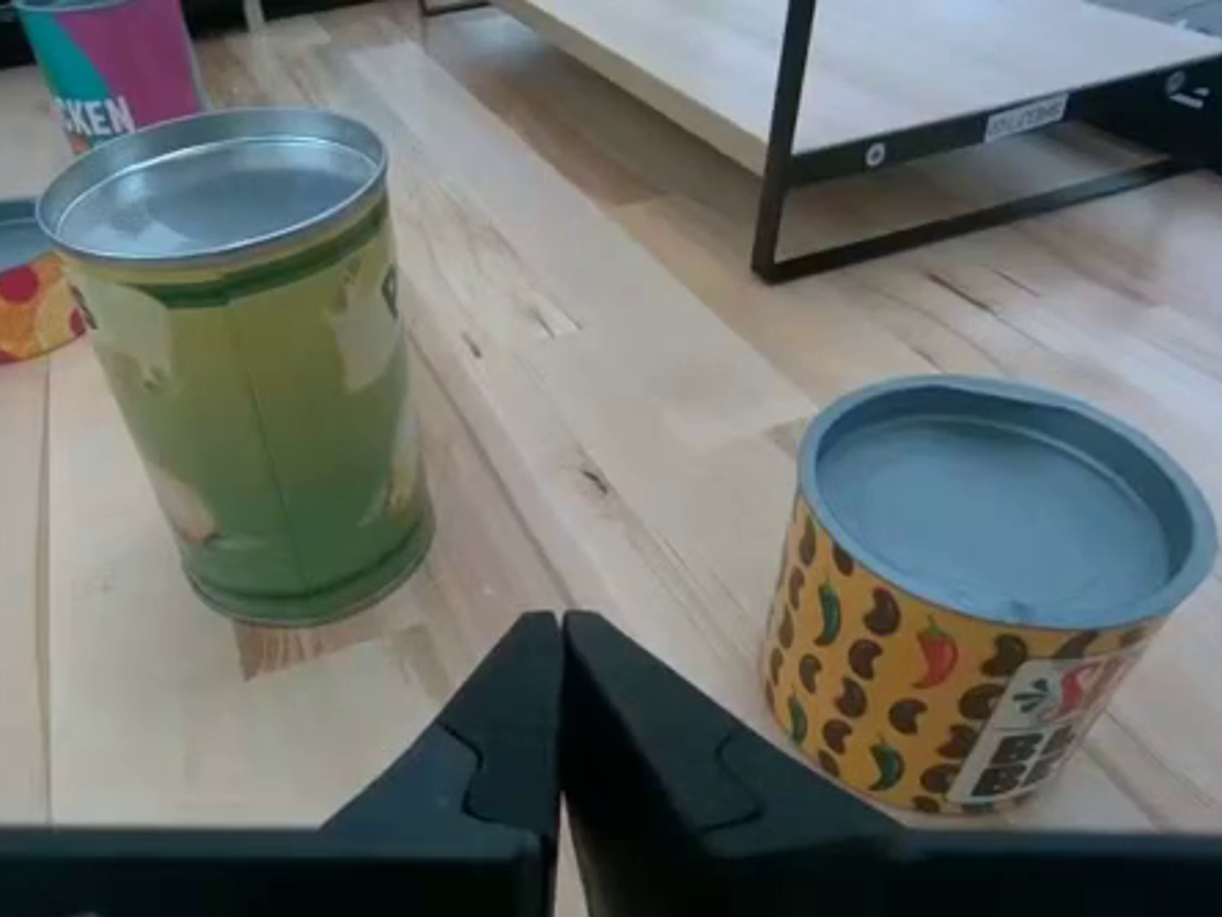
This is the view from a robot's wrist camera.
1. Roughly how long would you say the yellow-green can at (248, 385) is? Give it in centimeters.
About 11.7 centimeters
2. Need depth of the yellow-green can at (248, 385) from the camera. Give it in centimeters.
About 17.0 centimeters
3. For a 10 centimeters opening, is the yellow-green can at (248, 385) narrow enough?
Yes
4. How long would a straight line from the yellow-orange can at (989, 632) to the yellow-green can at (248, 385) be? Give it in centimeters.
About 13.4 centimeters
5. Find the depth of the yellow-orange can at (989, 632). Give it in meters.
About 0.135 meters
